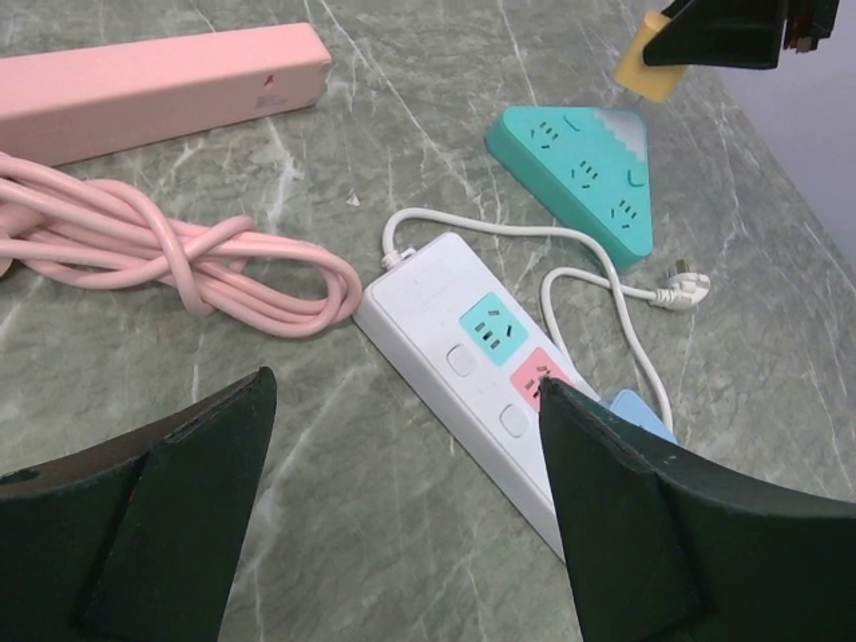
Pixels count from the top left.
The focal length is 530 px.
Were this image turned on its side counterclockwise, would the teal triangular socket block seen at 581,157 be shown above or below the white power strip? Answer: Above
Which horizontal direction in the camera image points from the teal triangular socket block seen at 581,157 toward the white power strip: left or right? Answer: Left
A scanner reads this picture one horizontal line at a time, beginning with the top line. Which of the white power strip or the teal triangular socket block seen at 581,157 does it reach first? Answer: The teal triangular socket block
